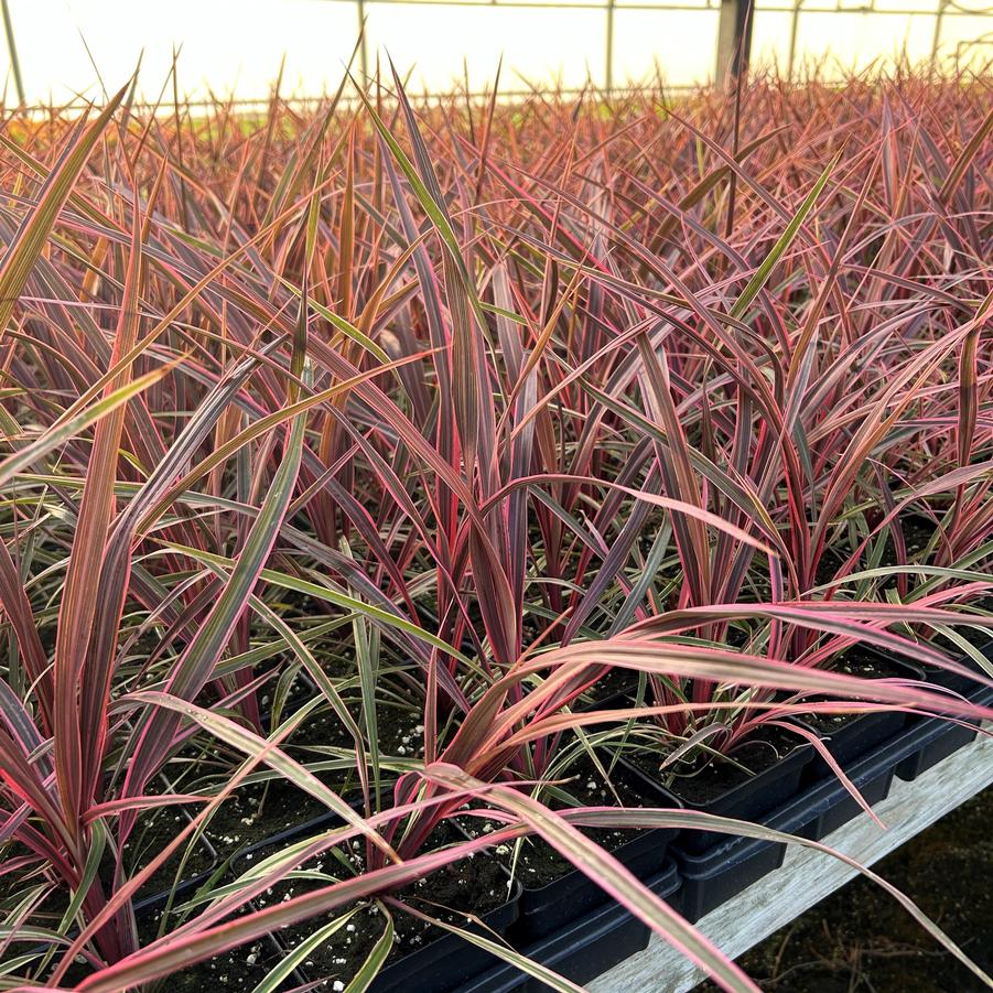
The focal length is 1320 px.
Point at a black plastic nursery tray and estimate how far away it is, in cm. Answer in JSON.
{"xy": [792, 819], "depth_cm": 78.7}
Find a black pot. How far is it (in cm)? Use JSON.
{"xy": [744, 799], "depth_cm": 75.5}
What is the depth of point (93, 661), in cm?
61.0
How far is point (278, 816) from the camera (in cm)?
75.2
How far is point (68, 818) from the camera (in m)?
0.611
